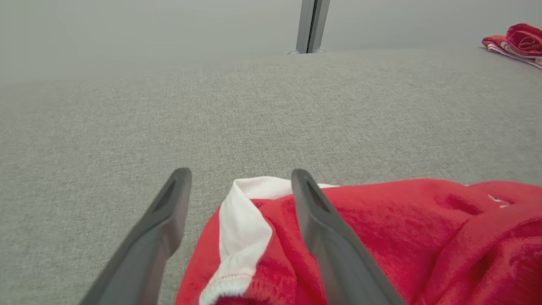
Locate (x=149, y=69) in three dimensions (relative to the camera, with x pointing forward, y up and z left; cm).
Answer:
(34.2, 11.3, 16.4)

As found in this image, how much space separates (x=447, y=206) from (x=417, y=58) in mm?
302

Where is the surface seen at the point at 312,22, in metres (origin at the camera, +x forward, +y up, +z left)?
(0.650, 0.315, -0.098)

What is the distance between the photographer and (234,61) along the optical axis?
14.02 inches

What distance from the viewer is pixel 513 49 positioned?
0.40m

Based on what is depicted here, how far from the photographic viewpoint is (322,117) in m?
0.25

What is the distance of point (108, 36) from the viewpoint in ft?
1.84

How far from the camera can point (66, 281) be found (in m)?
0.14

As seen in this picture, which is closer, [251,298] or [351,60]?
[251,298]

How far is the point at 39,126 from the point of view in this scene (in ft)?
0.78

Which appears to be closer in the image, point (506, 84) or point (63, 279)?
point (63, 279)

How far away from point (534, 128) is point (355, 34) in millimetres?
506

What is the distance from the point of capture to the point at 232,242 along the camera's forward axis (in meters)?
0.13

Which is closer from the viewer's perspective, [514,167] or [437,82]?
[514,167]

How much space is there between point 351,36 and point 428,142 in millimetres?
539

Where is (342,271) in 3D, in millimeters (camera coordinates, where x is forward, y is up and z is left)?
(65, -29, -18)

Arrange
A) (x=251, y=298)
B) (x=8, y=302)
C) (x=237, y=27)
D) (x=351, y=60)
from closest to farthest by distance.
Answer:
(x=251, y=298) → (x=8, y=302) → (x=351, y=60) → (x=237, y=27)

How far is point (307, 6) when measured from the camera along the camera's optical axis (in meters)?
0.61

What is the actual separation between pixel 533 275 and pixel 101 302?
0.15 meters

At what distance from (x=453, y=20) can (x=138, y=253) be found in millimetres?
894

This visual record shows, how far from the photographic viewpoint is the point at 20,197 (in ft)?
0.57

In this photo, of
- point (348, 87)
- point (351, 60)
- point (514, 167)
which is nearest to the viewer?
point (514, 167)

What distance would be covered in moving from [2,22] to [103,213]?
646mm
